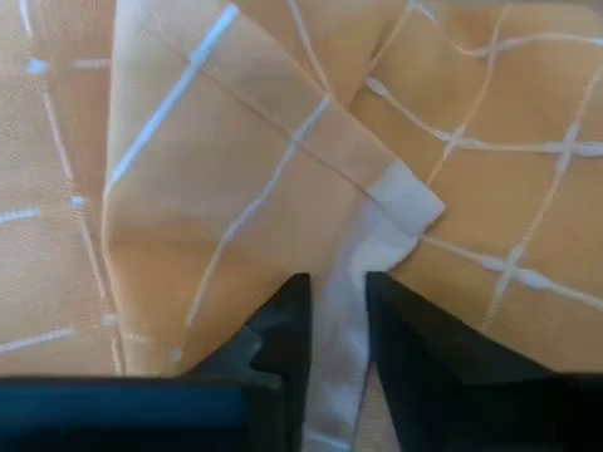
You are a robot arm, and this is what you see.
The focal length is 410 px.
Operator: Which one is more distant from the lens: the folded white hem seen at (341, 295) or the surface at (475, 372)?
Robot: folded white hem seen at (341, 295)
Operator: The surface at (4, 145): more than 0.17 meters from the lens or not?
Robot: No
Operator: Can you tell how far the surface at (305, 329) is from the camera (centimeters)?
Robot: 8.8
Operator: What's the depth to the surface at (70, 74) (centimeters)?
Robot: 11.3
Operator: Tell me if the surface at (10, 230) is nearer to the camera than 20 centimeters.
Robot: Yes
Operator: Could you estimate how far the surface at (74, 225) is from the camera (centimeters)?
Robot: 11.2
